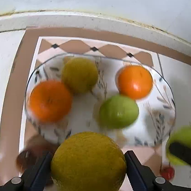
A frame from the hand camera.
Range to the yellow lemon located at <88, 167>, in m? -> 0.081 meters
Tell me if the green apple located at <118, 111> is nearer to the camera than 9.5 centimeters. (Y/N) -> N
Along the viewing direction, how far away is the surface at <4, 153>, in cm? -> 18.8 centimeters
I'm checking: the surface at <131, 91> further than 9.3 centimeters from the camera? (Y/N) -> Y
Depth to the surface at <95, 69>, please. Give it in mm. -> 213 millimeters
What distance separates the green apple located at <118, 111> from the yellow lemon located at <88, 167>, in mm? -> 118 millimeters
